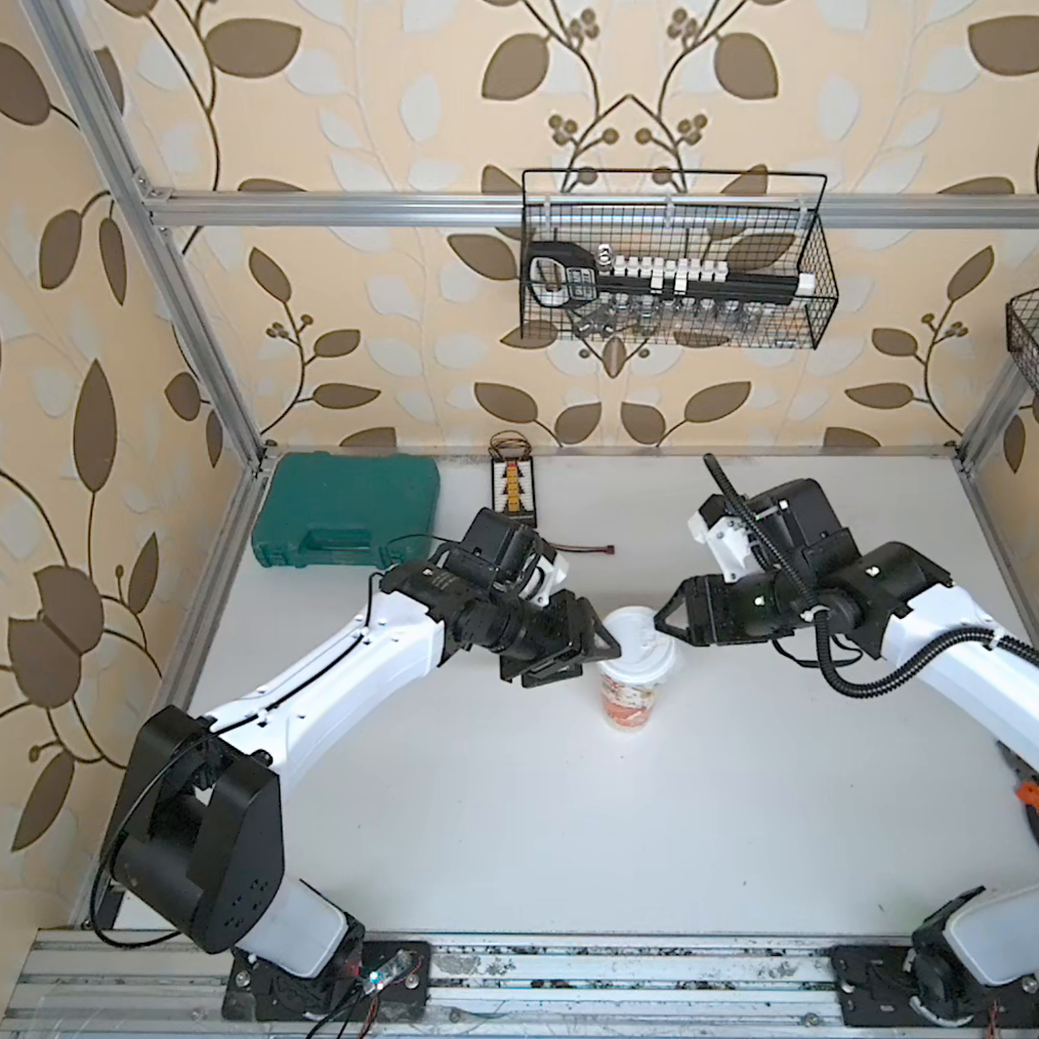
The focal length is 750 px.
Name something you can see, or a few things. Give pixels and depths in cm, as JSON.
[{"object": "white black connector strip", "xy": [638, 271], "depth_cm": 83.1}, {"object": "black handled scissors", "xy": [571, 255], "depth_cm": 81.8}]
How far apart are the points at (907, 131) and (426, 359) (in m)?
0.694
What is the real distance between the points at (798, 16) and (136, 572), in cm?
100.7
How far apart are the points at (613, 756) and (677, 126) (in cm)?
75.1
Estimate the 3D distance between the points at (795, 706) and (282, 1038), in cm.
66.0
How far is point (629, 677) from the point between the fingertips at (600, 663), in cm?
3.5
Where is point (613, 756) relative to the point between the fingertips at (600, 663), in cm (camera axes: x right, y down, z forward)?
2.0, 13.3, 10.6
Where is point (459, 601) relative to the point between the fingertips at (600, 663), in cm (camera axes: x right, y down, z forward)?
-12.3, -8.7, -20.9
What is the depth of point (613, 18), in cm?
79.5
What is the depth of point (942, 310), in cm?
107.1
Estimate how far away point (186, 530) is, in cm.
103.5
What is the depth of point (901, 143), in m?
0.894
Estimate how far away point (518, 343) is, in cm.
111.5
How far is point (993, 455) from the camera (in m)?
1.237
